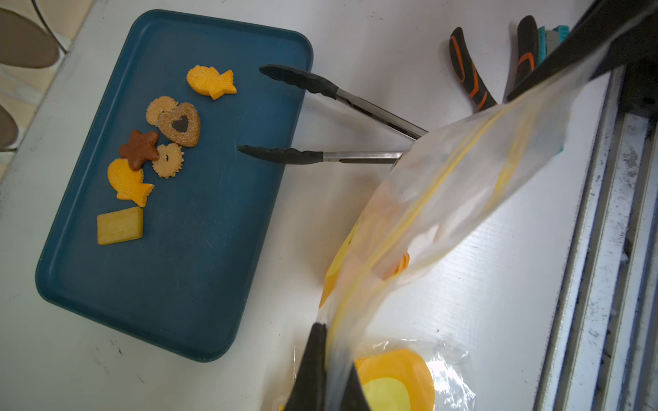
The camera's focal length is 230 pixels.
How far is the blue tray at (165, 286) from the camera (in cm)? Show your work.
True size ≈ 38.4 cm
Edges: (125, 332), (229, 21)
Apparent size = √((229 − 125)² + (332 − 21)²) = 328 px
Distance from the camera = focal length × true size ÷ apparent size = 230 × 38.4 ÷ 328 = 26.9 cm
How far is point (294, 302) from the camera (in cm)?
25.3
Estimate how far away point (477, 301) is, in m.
0.235
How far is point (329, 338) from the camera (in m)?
0.082
